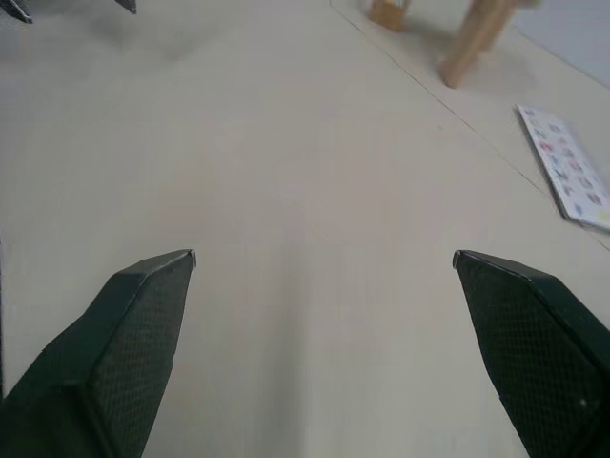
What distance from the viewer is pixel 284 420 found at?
171 millimetres

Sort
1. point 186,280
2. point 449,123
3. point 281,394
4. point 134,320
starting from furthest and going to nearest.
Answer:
point 449,123
point 281,394
point 186,280
point 134,320

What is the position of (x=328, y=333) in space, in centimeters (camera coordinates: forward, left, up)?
(20.4, -1.5, -5.7)

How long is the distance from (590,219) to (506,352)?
340 mm

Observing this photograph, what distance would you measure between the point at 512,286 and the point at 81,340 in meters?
0.079

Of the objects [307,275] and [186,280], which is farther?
[307,275]

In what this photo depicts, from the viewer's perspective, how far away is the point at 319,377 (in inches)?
7.40

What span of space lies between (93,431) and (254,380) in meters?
0.130

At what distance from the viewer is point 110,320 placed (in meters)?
0.062

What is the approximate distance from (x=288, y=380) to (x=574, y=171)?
0.372 m

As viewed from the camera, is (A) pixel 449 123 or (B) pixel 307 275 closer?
(B) pixel 307 275

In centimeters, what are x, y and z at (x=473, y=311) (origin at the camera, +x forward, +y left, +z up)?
(9.3, -4.3, -2.1)

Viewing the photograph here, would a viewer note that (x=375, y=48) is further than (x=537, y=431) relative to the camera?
Yes

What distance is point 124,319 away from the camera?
63 mm

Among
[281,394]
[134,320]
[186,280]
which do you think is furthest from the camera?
[281,394]

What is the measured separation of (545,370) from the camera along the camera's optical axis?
0.065 m

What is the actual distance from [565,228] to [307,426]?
284 mm

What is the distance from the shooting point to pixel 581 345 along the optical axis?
0.058 m

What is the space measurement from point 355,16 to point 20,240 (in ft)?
1.565

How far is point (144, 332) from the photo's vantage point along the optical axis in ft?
0.229

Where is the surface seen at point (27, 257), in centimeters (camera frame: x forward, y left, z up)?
(19.5, 14.3, -1.5)

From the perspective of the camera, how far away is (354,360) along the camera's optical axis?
19.6cm

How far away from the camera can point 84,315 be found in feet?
0.209
